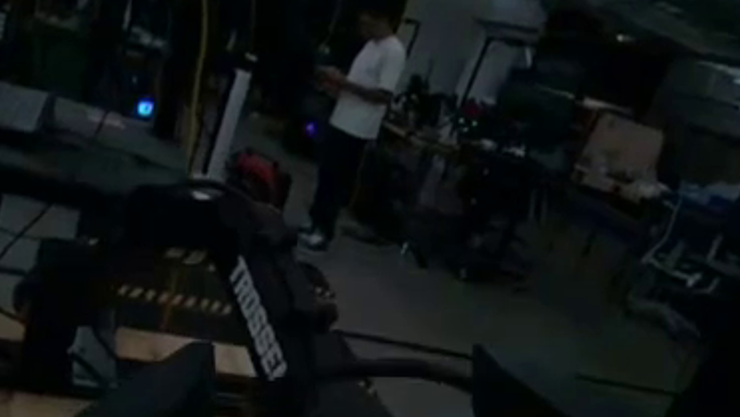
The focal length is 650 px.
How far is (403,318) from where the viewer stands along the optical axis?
385.8 centimetres

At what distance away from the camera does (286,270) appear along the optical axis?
0.389 meters

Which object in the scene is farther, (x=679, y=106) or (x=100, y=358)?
(x=679, y=106)

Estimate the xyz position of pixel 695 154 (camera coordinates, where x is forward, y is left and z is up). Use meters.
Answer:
(5.450, -2.504, 0.403)

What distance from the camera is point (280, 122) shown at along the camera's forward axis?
540.2 cm

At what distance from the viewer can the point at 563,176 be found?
526.4 centimetres

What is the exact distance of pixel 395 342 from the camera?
3.466 meters

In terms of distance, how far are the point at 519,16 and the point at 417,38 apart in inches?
32.34

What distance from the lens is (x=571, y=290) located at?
5.555 metres

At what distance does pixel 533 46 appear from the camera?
5.581 m

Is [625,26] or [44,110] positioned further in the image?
[625,26]

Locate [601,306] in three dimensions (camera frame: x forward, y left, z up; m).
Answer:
(5.491, -1.853, -0.807)

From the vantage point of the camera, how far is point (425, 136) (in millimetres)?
5290

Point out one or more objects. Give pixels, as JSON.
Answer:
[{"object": "person standing", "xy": [352, 88]}]

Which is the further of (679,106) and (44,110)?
(679,106)

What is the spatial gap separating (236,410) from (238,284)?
1.477 ft

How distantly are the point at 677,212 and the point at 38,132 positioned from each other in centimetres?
478.2

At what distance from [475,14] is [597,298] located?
2.519 m
